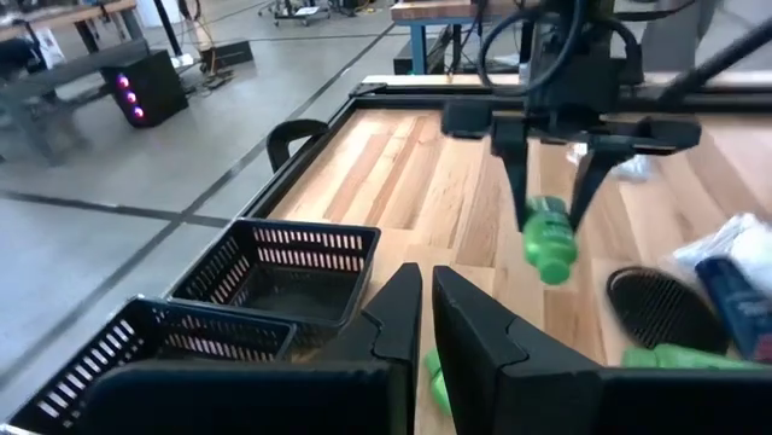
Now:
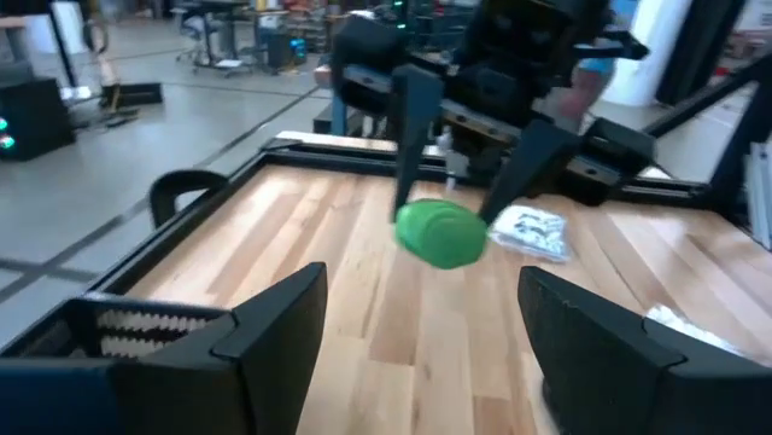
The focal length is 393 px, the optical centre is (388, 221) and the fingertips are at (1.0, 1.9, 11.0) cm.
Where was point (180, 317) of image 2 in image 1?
[308, 233]
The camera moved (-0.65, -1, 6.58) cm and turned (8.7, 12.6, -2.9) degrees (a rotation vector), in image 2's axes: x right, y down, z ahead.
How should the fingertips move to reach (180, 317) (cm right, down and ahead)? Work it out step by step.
Match in image 1: (308, 233)
Lens distortion: small, but the point shifts too little to triangulate reliably
Depth ≈ 28.2 cm
Right of the camera ≈ -15.1 cm
Down from the camera ≈ 7.0 cm
Offset = (right, down, depth) - fingertips = (-15.1, 7.0, 28.2) - (1.0, 1.9, 11.0) = (-16.1, 5.1, 17.2) cm
Between the fingers? no
